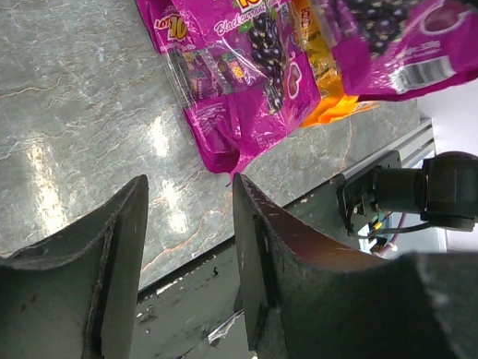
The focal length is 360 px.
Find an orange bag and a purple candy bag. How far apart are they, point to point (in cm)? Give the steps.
Orange bag: at (337, 105), depth ~ 36.3 cm
Purple candy bag: at (216, 12), depth ~ 26.2 cm
Difference in the image plane ~ 14.1 cm
Depth difference = 36.3 - 26.2 = 10.1 cm
Distance = sqrt(difference in the image plane**2 + depth difference**2) = sqrt(14.1**2 + 10.1**2) = 17.3 cm
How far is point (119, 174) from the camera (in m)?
0.27
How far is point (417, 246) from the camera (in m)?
0.65
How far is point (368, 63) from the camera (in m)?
0.30
